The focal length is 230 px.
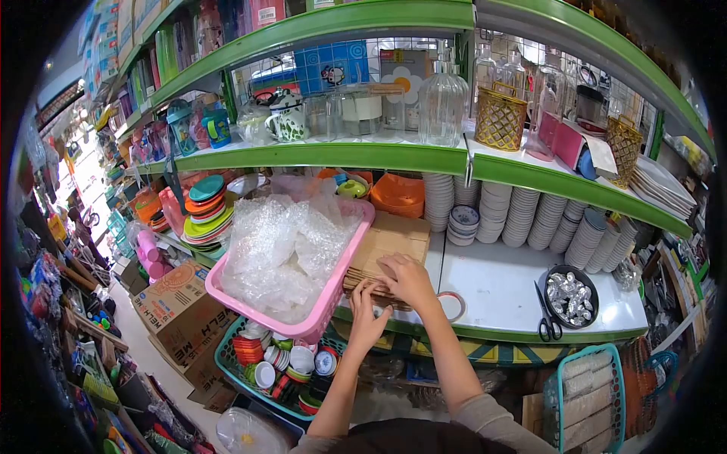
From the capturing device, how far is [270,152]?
0.425 m

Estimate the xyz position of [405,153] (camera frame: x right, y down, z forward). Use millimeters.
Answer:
(59, -116, 360)

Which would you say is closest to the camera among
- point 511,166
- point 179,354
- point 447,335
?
point 511,166

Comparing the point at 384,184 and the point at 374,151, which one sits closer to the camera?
the point at 374,151

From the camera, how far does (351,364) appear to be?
360 millimetres

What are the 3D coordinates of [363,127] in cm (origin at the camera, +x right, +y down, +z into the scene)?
(-1.0, -19.1, 42.7)

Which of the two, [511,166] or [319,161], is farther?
[319,161]

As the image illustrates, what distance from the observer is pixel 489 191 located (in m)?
0.566

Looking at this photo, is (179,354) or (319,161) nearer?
(319,161)

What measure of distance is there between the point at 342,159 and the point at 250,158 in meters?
0.220

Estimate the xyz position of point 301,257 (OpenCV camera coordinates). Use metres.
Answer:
(-0.142, 0.070, 0.475)

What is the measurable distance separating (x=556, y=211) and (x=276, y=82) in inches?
40.34

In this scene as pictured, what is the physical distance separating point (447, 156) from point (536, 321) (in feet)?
1.550

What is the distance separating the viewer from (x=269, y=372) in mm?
608

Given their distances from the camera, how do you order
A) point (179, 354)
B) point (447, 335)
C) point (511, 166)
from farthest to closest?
point (179, 354), point (447, 335), point (511, 166)

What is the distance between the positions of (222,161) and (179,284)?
0.498 m

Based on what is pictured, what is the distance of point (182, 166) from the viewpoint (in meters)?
0.529

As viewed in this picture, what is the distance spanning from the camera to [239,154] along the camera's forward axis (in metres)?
0.456

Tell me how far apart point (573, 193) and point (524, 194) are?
22.1 cm

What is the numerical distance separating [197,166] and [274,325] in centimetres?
47.2

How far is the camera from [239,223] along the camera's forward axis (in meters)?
0.523

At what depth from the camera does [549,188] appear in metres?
0.331

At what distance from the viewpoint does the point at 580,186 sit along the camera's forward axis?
0.294 m
